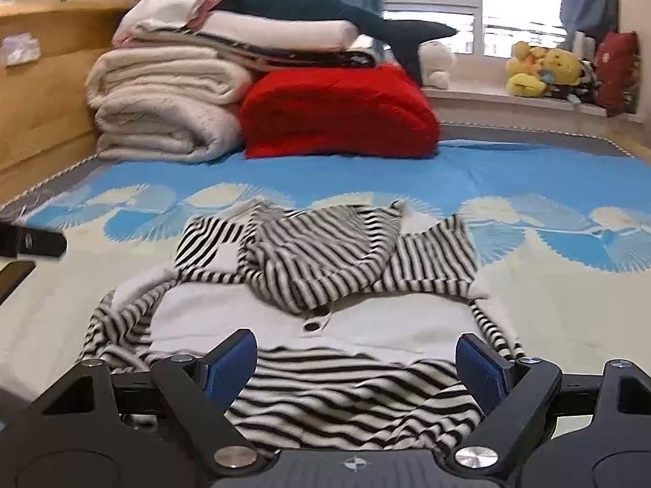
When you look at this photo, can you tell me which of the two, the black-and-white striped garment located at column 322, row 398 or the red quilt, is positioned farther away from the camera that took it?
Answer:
Of the black-and-white striped garment located at column 322, row 398 and the red quilt, the one farther from the camera is the red quilt.
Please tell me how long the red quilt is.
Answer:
In the real world, the longest dimension of the red quilt is about 55.5 cm.
